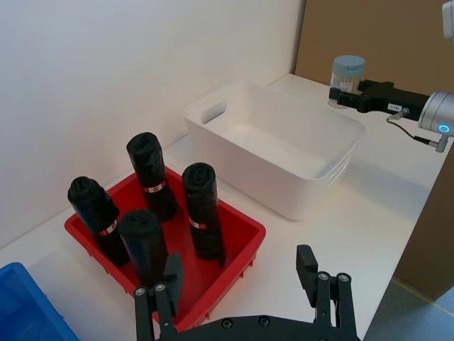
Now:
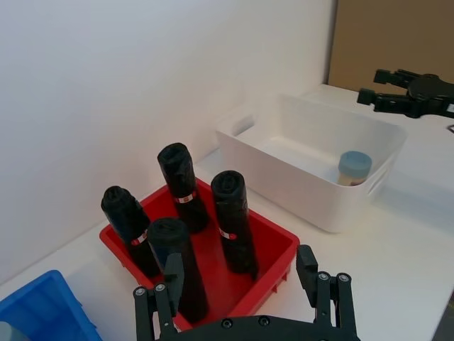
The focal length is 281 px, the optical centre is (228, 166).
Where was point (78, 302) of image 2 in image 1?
[43, 293]
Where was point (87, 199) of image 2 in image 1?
[49, 187]
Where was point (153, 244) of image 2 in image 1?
[125, 236]
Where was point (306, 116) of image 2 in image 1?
[273, 106]
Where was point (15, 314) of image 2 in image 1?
out of view
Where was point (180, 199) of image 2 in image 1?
[149, 189]
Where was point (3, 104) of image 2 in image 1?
out of view
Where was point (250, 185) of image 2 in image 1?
[218, 174]
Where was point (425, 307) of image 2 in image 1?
[371, 286]
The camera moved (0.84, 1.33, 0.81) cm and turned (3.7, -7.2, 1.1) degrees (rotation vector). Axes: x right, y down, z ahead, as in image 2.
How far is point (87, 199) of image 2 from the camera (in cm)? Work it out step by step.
Same point in image 1: (49, 187)
Lens distortion: small
Corrected for the turn = (49, 187) rotated by (-3.7, 7.2, -1.1) degrees = (95, 206)
Parallax in x = 95 − 87 = 8 px, too small to triangulate
Estimated depth ≈ 47.8 cm
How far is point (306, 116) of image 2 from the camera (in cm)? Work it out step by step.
Same point in image 1: (273, 106)
Lens distortion: small
Corrected for the turn = (273, 106) rotated by (-3.7, 7.2, -1.1) degrees = (308, 122)
Parallax in y = 122 − 116 = 6 px, too small to triangulate
Estimated depth ≈ 58.8 cm
